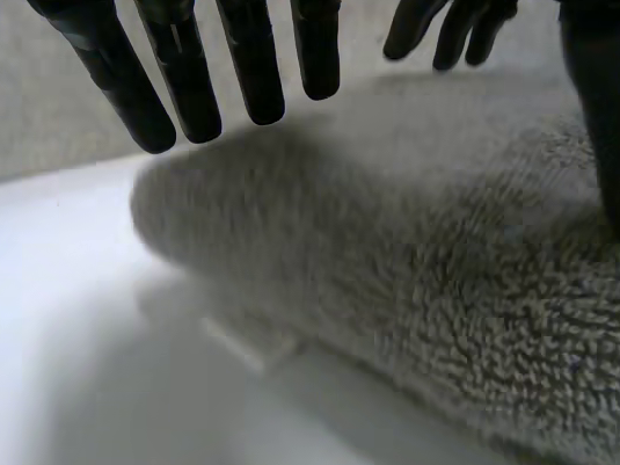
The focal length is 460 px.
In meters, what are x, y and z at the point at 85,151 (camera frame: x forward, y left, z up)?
(0.579, 0.285, 0.103)

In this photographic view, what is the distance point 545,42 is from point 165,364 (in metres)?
1.085

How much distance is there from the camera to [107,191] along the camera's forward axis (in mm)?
447

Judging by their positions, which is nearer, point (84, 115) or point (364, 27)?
point (84, 115)

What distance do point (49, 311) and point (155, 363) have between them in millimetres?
91

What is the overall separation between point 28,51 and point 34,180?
5.79 inches

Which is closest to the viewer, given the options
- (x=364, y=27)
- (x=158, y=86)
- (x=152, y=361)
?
(x=152, y=361)

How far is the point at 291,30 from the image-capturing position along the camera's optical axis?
26.73 inches

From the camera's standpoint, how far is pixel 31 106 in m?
0.537

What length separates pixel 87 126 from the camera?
1.883ft

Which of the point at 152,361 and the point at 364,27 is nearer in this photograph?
the point at 152,361

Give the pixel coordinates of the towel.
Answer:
(411, 259)

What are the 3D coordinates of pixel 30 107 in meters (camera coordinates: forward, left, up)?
(0.537, 0.328, 0.148)

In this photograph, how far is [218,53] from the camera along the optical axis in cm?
63.3

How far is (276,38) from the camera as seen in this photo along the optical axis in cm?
67.1

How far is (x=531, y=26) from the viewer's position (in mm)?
956

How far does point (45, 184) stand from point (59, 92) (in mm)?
125

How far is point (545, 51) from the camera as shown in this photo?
39.52 inches
